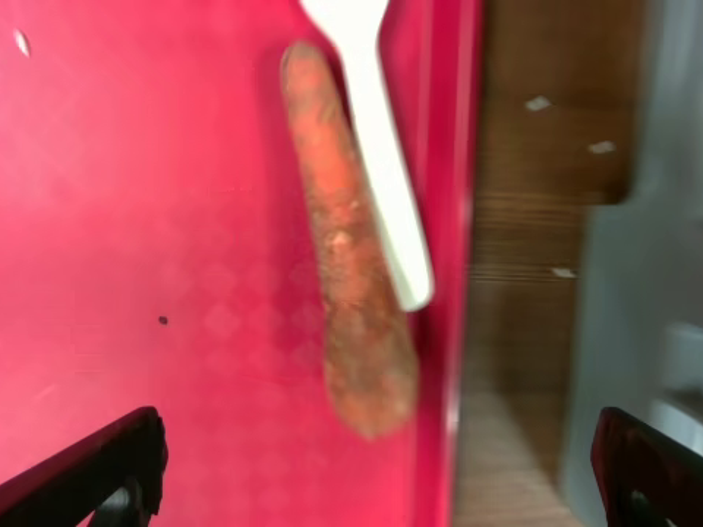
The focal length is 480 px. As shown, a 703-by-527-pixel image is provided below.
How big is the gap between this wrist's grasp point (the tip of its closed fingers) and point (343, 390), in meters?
0.076

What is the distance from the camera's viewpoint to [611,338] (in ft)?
0.618

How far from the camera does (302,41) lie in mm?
170

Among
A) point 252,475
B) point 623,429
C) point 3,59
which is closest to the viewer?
point 623,429

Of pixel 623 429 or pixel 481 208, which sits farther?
pixel 481 208

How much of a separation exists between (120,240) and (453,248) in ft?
0.415

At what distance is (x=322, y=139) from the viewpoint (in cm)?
16.3

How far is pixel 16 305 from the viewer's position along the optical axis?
187 millimetres

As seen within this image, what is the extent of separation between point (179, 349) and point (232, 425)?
0.041 metres

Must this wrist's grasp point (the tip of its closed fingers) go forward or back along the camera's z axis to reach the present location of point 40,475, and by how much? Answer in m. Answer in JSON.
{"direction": "back", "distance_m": 0.026}

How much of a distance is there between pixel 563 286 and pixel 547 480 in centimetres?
10.3

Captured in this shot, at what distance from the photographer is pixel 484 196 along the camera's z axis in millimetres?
194

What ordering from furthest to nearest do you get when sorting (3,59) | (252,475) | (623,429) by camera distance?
(252,475)
(3,59)
(623,429)

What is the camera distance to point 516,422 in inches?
8.73

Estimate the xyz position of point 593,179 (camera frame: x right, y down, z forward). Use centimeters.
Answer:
(10.3, -3.6, 19.5)

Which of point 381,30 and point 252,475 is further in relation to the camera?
point 252,475

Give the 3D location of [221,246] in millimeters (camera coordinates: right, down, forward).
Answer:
(-50, -6, 187)

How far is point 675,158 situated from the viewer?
0.494 ft

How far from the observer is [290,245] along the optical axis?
7.45 inches

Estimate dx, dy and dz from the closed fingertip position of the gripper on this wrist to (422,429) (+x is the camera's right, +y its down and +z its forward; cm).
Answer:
(2.6, 4.1, 11.7)

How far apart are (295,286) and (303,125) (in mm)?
64

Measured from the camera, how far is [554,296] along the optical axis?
0.679 feet

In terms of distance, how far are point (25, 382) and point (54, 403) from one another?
1.3 centimetres

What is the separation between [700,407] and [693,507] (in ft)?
0.360

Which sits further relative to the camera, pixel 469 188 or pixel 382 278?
pixel 469 188

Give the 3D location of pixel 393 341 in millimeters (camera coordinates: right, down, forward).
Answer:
(15, 28, 169)

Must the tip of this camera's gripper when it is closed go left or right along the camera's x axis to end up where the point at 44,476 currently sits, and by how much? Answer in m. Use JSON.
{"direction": "left", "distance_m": 0.048}
